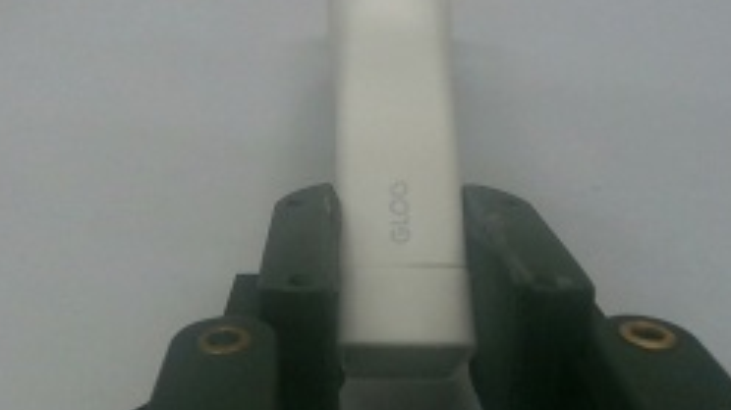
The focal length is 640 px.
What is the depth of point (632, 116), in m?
0.135
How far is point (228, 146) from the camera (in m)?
0.137
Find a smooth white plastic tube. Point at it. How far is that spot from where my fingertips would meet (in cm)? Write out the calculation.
Where the fingertips would meet: at (402, 294), depth ≈ 11.2 cm
Smooth white plastic tube: at (408, 340), depth ≈ 8.1 cm
Ahead = object depth - fingertip depth = 8.1 - 11.2 = -3.1 cm
Right of the fingertips ≈ -0.2 cm
Down from the fingertips ≈ 0.4 cm
Straight-line distance = √(ahead² + right² + down²) = √((-3.1)² + (-0.2)² + 0.4²) = 3.1 cm
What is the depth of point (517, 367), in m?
0.074
